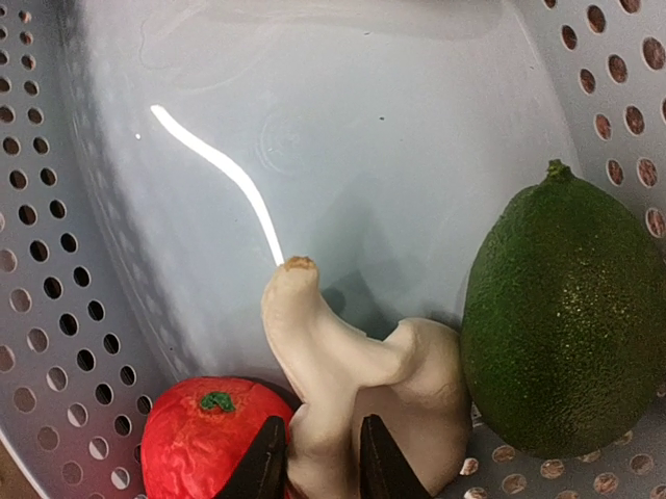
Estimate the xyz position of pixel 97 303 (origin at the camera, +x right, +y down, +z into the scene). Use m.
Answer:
(-0.092, 0.021, 0.124)

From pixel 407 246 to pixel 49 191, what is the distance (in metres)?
0.139

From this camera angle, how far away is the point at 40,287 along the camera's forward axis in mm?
99

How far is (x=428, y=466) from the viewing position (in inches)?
4.00

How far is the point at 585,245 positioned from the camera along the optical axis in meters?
0.067

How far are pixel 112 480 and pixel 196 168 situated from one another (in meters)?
0.122

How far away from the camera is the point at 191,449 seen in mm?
89

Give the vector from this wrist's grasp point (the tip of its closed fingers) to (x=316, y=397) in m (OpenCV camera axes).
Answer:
(-0.002, -0.014, -0.007)

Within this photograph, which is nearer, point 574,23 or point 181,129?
point 574,23

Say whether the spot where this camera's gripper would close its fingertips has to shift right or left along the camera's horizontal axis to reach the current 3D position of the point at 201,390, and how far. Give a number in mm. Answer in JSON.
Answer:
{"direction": "left", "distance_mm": 42}

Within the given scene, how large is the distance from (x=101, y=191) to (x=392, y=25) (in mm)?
134

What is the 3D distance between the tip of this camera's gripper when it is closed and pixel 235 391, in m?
0.036

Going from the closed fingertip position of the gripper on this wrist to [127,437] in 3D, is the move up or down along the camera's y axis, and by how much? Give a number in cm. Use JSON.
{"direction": "down", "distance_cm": 2.0}

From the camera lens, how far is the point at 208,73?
11.8 centimetres

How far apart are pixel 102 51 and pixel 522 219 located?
0.175 metres

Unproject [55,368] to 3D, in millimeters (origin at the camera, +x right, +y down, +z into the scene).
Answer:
(-93, 41, 95)

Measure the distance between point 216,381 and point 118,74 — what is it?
13.3 cm

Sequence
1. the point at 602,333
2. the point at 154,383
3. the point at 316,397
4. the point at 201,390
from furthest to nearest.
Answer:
the point at 154,383, the point at 201,390, the point at 316,397, the point at 602,333

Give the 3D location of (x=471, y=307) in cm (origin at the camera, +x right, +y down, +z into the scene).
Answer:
(3.9, 1.5, 8.7)

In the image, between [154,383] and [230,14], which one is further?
[154,383]

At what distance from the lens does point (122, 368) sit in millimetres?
123

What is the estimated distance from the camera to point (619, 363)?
0.196ft

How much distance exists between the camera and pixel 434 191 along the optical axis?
11.5 centimetres

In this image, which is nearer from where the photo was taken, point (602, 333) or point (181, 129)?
point (602, 333)

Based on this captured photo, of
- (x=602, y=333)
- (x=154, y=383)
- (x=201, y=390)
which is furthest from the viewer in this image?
(x=154, y=383)

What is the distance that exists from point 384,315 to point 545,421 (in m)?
0.068

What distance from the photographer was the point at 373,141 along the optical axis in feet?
0.376
